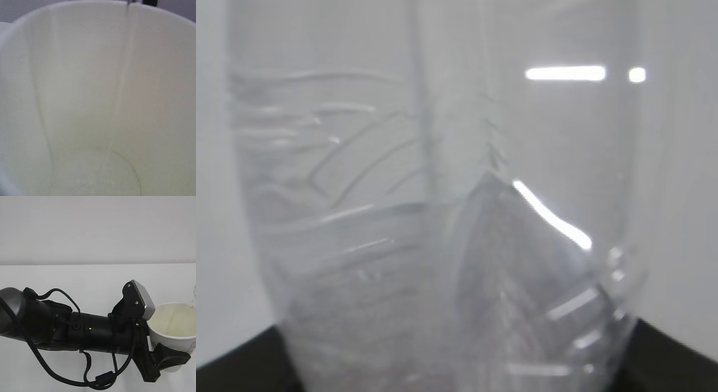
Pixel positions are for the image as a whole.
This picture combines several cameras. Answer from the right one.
1. How far away does point (248, 302) sit from the point where this was shot? Round it. Answer in a sentence.
That's 0.36 meters.
2. State how much farther from the camera point (244, 250) is than point (703, 225). Round it. Answer in a sentence.
It's 0.06 meters farther away.
3. Can you tell if point (679, 27) is more than 0.8 meters away from the camera? Reply YES or NO.
NO
4. camera to point (697, 53) distance pls
Round it. Tell me briefly.
Approximately 0.32 meters.
5. Say the depth of point (685, 58). Round it. Tell me briefly.
0.32 meters from the camera.
6. How far off is point (201, 310) from point (679, 27)? Round it. Answer in a sentence.
I'd say 0.44 meters.
7. the depth at point (201, 310)? Round it. Tell me briefly.
Approximately 0.31 meters.
8. How far off is point (697, 53) from point (248, 302)? Round it. Tell me briefly.
Best guess: 0.43 meters.
